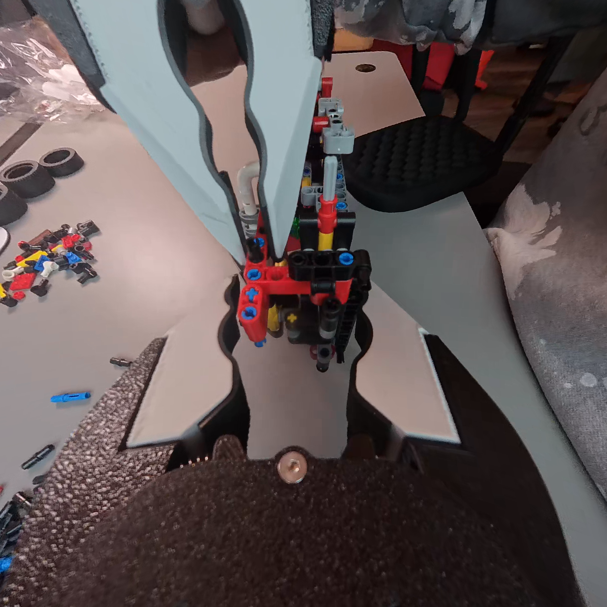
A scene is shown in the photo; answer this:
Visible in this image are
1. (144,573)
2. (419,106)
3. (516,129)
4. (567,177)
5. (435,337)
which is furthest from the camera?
(516,129)

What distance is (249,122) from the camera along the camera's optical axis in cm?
8.3

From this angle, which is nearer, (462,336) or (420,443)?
(420,443)

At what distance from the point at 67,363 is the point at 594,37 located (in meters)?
1.97

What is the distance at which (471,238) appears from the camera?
24.5 cm

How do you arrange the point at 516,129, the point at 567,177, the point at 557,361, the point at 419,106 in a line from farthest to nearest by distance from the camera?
the point at 516,129
the point at 419,106
the point at 567,177
the point at 557,361

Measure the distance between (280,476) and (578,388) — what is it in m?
0.20

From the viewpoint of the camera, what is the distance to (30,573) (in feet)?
0.14

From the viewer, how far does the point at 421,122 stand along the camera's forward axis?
0.32 meters

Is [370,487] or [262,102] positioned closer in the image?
[370,487]

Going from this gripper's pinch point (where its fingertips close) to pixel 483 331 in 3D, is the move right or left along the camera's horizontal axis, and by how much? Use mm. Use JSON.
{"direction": "right", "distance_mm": 138}

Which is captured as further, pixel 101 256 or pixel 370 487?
pixel 101 256

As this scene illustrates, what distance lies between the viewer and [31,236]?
27.0 centimetres

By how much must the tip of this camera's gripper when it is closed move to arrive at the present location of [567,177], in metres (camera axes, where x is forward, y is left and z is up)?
(0.044, -0.204, 0.083)

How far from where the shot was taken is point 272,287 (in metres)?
0.09

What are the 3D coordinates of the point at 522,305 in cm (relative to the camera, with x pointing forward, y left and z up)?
(18.2, -15.6, -0.1)

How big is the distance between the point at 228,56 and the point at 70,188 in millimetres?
313

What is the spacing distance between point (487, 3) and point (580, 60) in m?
1.58

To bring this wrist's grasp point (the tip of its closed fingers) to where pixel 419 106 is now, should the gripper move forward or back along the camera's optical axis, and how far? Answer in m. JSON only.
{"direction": "forward", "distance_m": 0.221}

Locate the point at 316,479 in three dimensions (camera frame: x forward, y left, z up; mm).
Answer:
(50, -3, -35)

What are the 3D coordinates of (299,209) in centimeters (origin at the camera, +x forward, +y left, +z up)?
(14.2, 0.2, 5.3)

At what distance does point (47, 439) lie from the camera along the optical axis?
0.558 ft

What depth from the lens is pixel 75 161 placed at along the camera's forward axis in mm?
324

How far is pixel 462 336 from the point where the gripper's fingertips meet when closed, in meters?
0.14

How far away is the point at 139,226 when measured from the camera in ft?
0.89

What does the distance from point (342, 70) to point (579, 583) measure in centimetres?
64.4

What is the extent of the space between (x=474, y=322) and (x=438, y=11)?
0.864 feet
